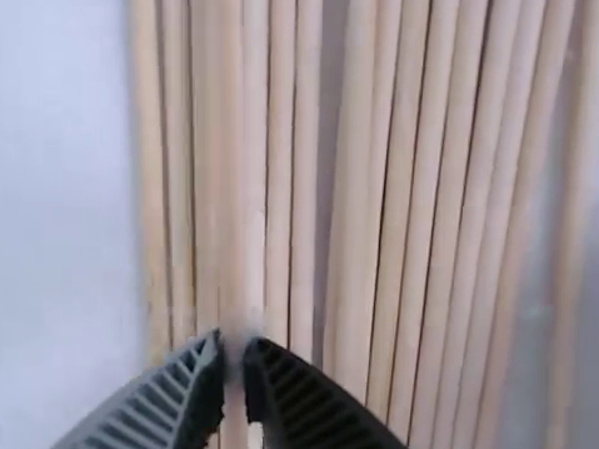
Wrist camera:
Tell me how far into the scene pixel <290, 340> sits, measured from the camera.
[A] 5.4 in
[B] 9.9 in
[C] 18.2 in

[A]

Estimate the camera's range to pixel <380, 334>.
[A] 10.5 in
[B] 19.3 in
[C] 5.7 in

[C]

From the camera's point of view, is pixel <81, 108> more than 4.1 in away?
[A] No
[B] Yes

[B]

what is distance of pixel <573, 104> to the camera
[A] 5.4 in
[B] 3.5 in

[A]

